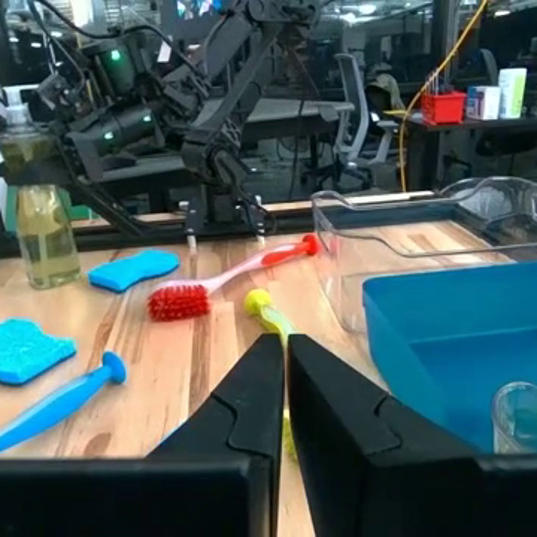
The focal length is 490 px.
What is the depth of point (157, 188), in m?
1.068
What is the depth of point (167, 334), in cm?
50.1
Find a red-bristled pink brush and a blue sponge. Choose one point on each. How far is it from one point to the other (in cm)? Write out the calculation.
Red-bristled pink brush: pixel (179, 297), depth: about 52.6 cm
Blue sponge: pixel (149, 263), depth: about 65.8 cm
Gap in the image plane: about 7.0 cm
Depth gap = 65.8 - 52.6 = 13.2 cm
Total distance = sqrt(gap in the image plane^2 + depth gap^2) = sqrt(7.0^2 + 13.2^2) = 14.9 cm
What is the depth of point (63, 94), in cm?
57.7
